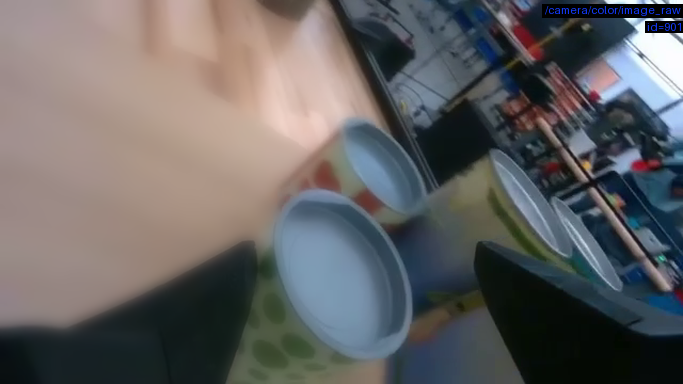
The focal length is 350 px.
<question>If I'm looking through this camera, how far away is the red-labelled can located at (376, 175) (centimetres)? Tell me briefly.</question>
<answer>Roughly 19 centimeters from the viewpoint.</answer>
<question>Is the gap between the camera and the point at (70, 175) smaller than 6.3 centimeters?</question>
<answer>Nope.</answer>
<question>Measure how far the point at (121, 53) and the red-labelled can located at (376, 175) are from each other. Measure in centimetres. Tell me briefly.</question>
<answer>15 centimeters or so.</answer>
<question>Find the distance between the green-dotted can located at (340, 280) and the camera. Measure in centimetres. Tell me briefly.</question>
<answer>13 centimeters.</answer>
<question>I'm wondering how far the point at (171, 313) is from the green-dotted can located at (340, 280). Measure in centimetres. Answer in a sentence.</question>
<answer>It comes to 7 centimeters.</answer>
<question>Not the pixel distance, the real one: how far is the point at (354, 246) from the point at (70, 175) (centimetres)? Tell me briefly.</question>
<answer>12 centimeters or so.</answer>
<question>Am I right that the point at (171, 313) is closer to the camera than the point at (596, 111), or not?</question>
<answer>Yep.</answer>
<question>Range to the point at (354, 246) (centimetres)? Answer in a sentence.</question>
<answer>Its depth is about 14 centimeters.</answer>
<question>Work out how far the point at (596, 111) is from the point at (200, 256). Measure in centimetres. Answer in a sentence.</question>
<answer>They're about 296 centimeters apart.</answer>
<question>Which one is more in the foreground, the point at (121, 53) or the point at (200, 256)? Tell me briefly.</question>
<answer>The point at (200, 256), by the look of it.</answer>
